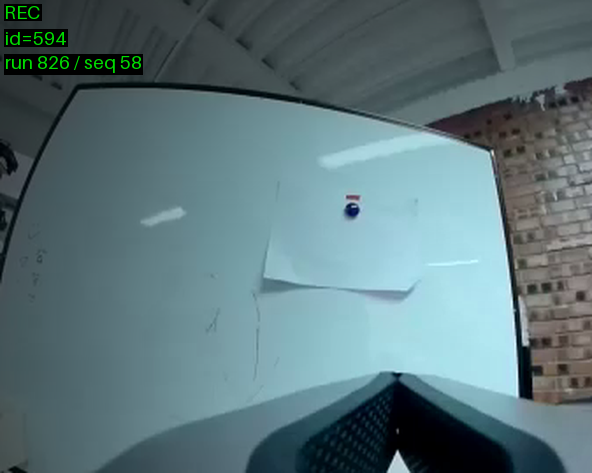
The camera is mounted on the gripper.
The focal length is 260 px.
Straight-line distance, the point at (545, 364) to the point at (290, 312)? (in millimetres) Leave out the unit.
1162

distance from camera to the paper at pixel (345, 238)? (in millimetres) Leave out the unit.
496

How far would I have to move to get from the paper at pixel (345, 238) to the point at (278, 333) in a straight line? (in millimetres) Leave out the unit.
208

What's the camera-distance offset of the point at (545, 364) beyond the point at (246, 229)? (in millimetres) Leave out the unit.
226

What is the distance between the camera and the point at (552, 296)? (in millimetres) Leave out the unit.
774

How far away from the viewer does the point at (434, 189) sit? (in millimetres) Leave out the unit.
530

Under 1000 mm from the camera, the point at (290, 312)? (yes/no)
yes

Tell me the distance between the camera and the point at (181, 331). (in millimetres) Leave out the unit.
453

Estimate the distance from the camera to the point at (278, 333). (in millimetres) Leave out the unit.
451

